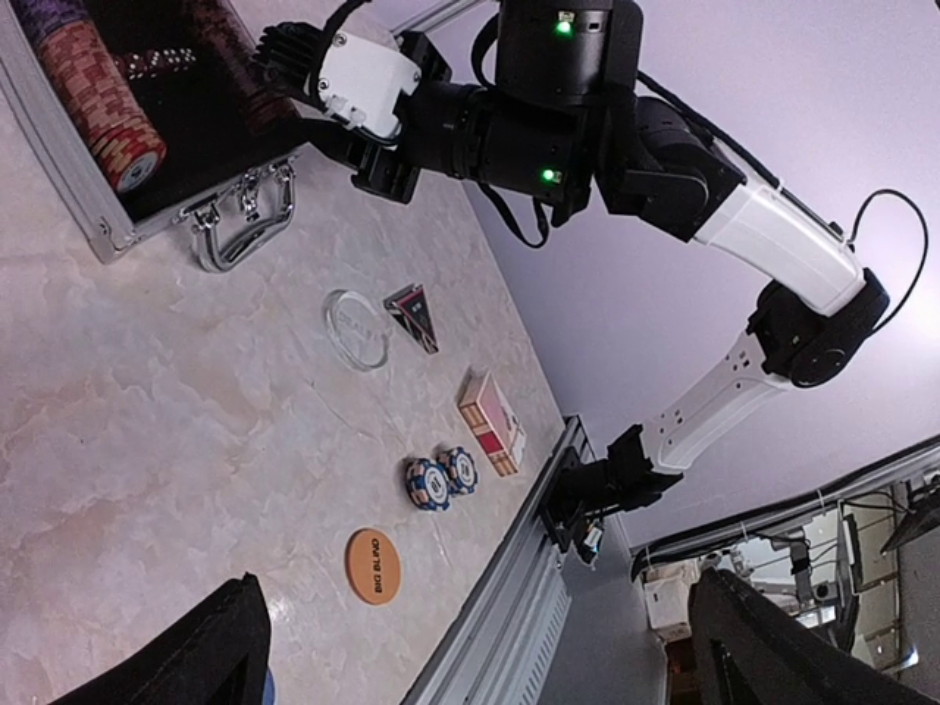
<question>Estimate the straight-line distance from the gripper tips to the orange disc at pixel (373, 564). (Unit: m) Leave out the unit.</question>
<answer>0.229</answer>
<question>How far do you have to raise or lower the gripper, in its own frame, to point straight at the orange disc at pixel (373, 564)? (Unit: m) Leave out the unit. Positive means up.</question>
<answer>-0.162</answer>
